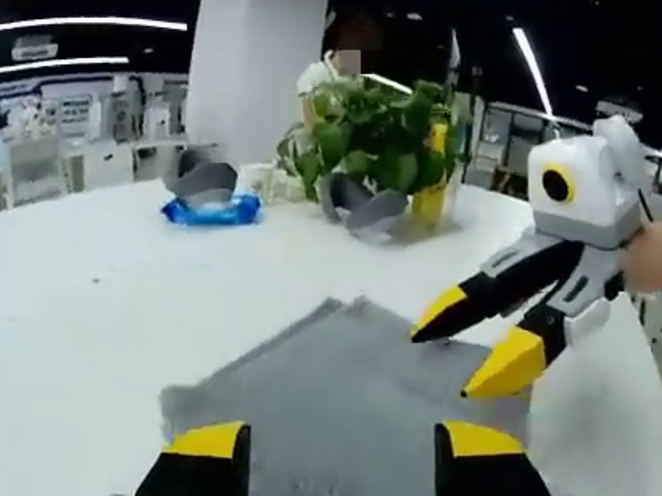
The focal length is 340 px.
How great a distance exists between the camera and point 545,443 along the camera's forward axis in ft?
0.571

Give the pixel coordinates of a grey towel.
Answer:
(334,411)

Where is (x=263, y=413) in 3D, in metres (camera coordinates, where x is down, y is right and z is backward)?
(0.095, -0.041, -0.180)

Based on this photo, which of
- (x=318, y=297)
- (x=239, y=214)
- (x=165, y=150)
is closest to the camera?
(x=318, y=297)

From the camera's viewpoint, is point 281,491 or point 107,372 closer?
point 281,491

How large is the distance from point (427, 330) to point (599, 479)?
0.173 meters

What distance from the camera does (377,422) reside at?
0.180m

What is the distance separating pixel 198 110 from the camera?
10.946ft

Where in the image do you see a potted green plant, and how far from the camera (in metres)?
(376, 144), 0.594 metres

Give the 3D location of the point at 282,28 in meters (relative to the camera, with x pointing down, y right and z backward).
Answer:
(-2.275, -0.532, -2.977)

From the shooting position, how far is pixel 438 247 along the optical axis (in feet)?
1.846

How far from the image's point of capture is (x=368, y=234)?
1.843ft

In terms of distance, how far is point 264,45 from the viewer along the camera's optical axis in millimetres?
2923

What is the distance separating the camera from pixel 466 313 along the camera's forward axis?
0.710 feet

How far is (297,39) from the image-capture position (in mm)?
3141

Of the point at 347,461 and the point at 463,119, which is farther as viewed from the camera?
the point at 463,119

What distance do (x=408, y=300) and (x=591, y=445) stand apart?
0.245m

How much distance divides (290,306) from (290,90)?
342.7 centimetres

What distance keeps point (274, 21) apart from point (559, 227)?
142.54 inches

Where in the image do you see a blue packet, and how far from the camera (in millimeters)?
(213, 211), 545 millimeters
